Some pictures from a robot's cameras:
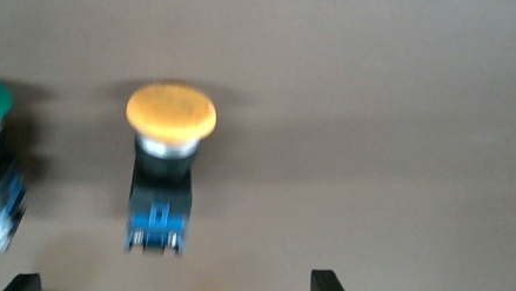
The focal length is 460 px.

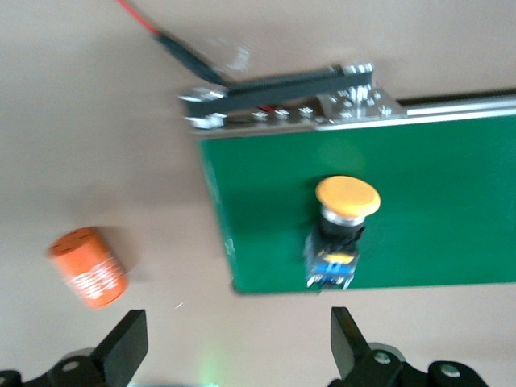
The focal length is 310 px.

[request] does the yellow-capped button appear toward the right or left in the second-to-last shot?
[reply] Left.
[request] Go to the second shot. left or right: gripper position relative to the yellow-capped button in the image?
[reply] Left.
